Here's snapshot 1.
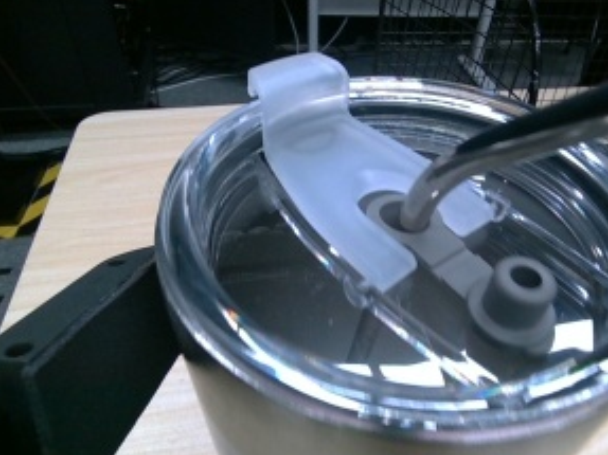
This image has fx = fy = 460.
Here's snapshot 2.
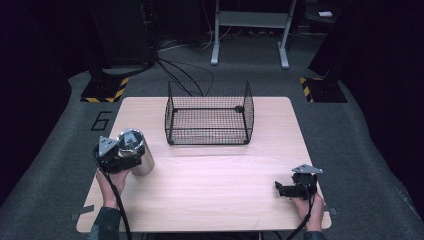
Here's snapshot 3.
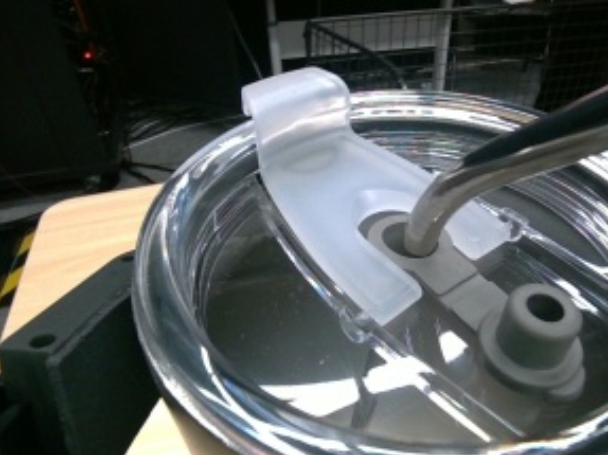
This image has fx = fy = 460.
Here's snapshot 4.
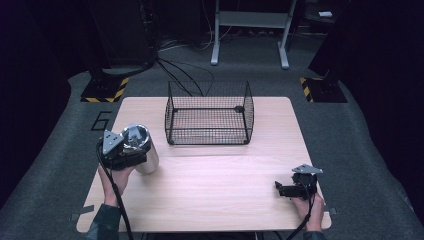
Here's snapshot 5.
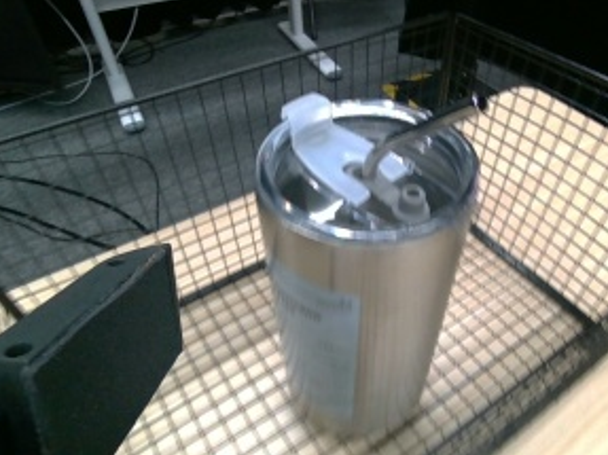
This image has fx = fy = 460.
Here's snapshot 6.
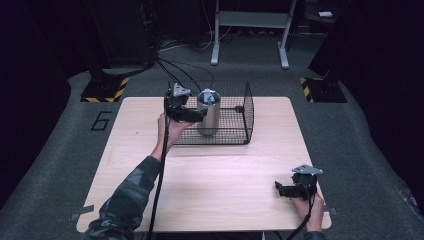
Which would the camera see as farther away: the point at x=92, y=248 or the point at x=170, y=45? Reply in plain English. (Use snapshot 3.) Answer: Of the point at x=92, y=248 and the point at x=170, y=45, the one sitting further away is the point at x=170, y=45.
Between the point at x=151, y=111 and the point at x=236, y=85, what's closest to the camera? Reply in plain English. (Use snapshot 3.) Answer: Between the point at x=151, y=111 and the point at x=236, y=85, the one closer to the camera is the point at x=236, y=85.
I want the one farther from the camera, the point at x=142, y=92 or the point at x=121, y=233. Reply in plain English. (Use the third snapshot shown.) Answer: Comparing the point at x=121, y=233 and the point at x=142, y=92, the more distant object is the point at x=142, y=92.
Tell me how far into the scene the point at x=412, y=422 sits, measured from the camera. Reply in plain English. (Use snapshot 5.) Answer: Relative to the camera, the point at x=412, y=422 sits at a depth of 0.30 meters.
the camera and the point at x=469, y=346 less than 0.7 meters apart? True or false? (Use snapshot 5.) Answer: True
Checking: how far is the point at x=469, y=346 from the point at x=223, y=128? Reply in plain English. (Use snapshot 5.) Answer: The point at x=469, y=346 and the point at x=223, y=128 sit about 1.45 meters from each other.
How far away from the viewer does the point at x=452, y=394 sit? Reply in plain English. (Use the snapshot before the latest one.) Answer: The point at x=452, y=394 sits 0.31 meters from the camera.
